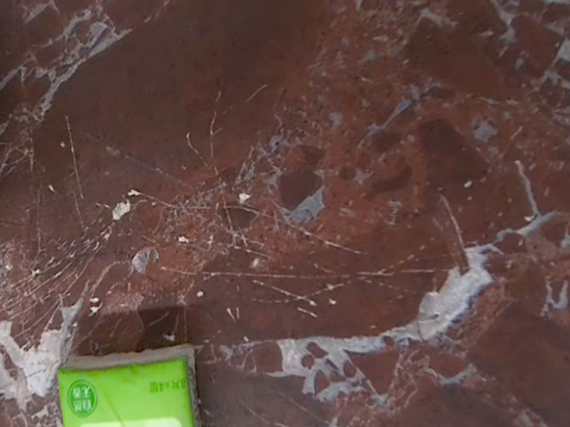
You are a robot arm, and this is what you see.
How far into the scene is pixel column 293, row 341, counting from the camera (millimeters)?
246
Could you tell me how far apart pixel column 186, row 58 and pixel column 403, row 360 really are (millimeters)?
142
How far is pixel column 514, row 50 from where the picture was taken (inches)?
9.9
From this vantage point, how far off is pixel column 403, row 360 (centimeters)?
24.6
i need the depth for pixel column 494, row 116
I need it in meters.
0.251
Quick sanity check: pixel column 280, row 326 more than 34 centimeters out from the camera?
Nope
